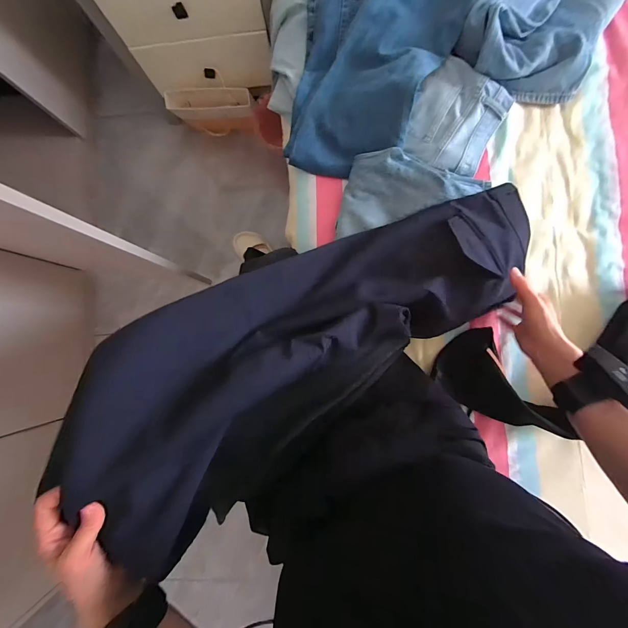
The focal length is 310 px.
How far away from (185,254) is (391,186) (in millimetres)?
706

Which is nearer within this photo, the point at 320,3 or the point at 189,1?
the point at 320,3

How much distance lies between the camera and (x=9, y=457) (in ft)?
2.64

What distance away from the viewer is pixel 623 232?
0.58 m

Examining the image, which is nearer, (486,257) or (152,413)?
(152,413)

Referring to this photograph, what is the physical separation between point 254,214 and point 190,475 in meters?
0.88

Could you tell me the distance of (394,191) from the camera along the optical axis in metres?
0.54

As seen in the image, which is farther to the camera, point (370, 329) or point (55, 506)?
point (370, 329)

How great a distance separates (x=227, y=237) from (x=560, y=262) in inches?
35.01

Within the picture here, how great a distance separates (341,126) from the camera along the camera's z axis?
1.836 feet

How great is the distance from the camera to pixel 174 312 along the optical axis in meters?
0.39

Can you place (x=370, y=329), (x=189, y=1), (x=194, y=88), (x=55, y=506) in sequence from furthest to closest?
1. (x=194, y=88)
2. (x=189, y=1)
3. (x=370, y=329)
4. (x=55, y=506)

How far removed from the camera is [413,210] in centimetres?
53.8

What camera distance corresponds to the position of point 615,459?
1.145 feet

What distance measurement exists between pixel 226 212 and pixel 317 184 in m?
0.54

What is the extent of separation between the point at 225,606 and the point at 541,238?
4.237 feet

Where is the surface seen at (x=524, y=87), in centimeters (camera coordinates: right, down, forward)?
(40.1, -43.4, 59.0)

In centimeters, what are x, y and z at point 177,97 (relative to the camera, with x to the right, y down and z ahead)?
(-38.6, -61.5, 87.5)

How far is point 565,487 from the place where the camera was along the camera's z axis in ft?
1.74

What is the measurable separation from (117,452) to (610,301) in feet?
2.65

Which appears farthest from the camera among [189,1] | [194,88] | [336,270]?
[194,88]

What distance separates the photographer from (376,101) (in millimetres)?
536

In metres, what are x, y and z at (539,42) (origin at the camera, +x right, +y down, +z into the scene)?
(0.404, -0.486, 0.552)
